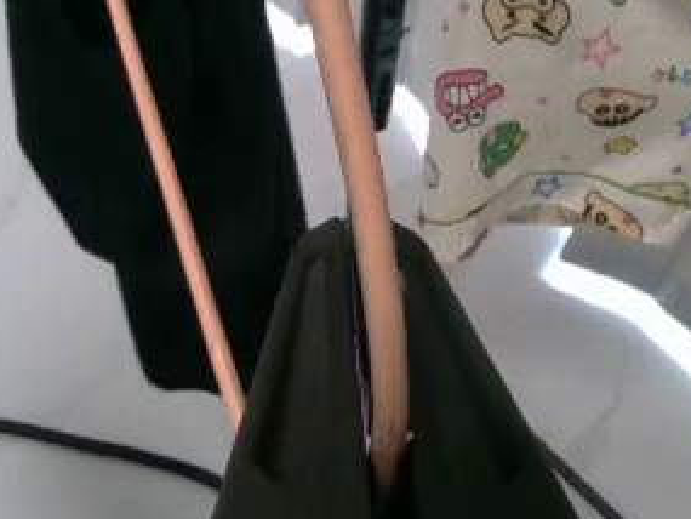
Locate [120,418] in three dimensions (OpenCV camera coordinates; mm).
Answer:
(-346, 244, 1181)

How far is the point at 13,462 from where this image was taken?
1.158 meters

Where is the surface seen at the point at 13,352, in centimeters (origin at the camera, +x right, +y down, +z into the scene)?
(-53.7, 15.2, 123.2)

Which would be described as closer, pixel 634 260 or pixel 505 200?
pixel 505 200

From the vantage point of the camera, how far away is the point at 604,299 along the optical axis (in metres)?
1.301

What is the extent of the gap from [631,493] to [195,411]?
64.4 cm

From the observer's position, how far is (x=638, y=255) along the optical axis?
49.05 inches

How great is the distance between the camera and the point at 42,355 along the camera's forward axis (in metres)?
1.230

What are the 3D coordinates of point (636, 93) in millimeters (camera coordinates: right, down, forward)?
(193, -111, 540)

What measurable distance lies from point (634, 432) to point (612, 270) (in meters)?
0.261

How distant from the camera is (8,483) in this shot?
1140mm

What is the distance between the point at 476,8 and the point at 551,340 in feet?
2.877

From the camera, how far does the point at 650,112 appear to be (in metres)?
0.558

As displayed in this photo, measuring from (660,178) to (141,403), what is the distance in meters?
0.846

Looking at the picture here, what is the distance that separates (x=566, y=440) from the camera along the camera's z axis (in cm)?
119.7

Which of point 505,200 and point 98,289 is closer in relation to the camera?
point 505,200

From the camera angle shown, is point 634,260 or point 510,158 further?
point 634,260

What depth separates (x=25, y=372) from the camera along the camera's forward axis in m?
1.219

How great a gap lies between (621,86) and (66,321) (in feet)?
3.237

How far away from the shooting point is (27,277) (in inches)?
50.77

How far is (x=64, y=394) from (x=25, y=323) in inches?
5.74
